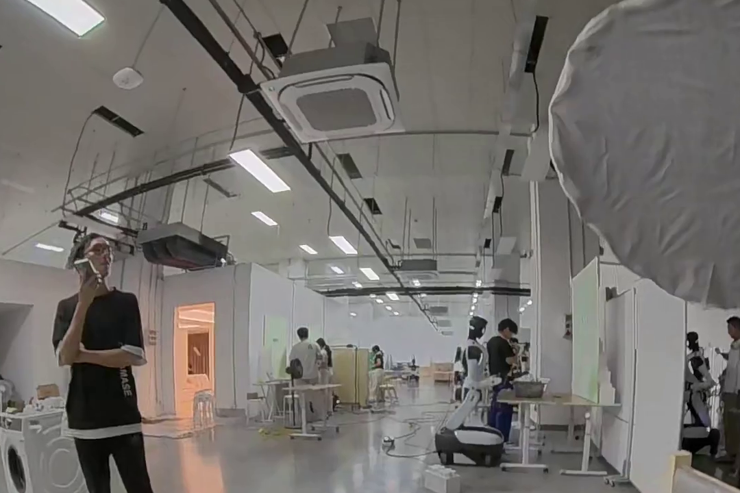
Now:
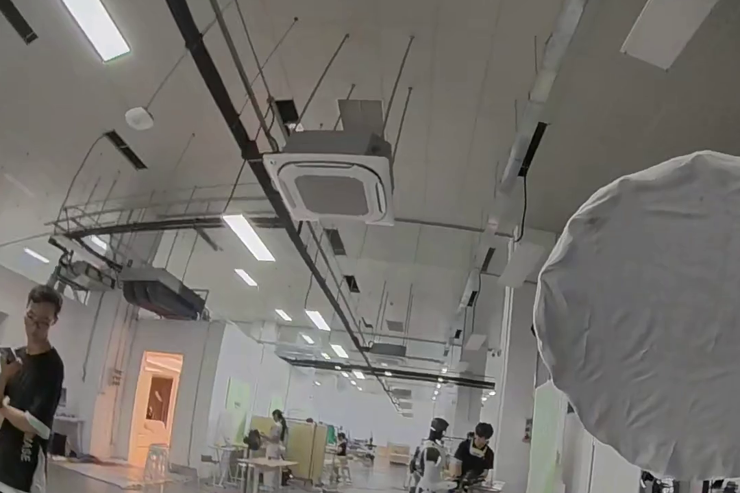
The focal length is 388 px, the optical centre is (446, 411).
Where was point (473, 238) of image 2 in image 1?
[489, 142]
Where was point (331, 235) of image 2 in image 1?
[343, 159]
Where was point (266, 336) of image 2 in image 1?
[295, 272]
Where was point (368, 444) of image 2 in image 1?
[411, 365]
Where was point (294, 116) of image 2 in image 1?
[284, 48]
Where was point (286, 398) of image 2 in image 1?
[324, 329]
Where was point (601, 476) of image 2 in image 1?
[645, 360]
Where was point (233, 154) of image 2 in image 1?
[229, 93]
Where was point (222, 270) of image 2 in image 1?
[239, 215]
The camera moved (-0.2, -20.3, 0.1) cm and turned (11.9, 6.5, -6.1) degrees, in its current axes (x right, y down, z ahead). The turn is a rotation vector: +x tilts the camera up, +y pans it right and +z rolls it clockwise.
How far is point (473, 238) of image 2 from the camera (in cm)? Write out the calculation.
In image 1: (489, 142)
Lens distortion: too large to triangulate
Depth by eye ≈ 660.2 cm
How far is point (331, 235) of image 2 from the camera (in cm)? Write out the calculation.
In image 1: (343, 159)
Lens distortion: too large to triangulate
Depth by eye ≈ 691.4 cm
